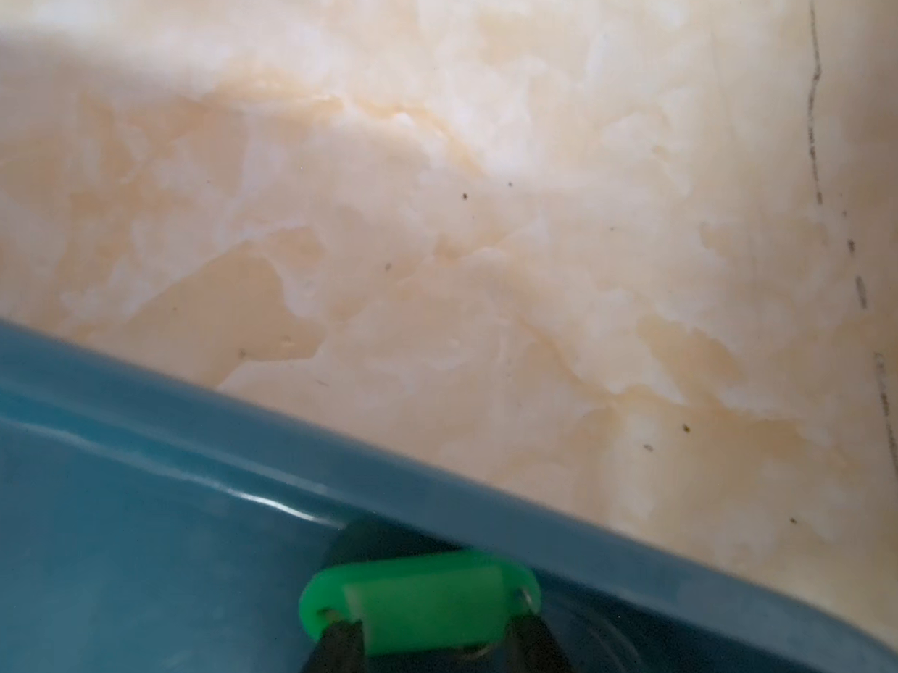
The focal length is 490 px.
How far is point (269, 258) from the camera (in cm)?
11.6
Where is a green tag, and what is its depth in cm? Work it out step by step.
Location: (436, 600)
Edge pixels: (301, 618), (538, 589)
Apparent size = sqrt((538 - 301)^2 + (618 - 589)^2) = 239 px
Real size: about 4.7 cm
Distance from the camera = focal length * real size / apparent size = 490 * 4.7 / 239 = 9.6 cm
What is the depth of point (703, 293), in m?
0.124
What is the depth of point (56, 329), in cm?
11.0
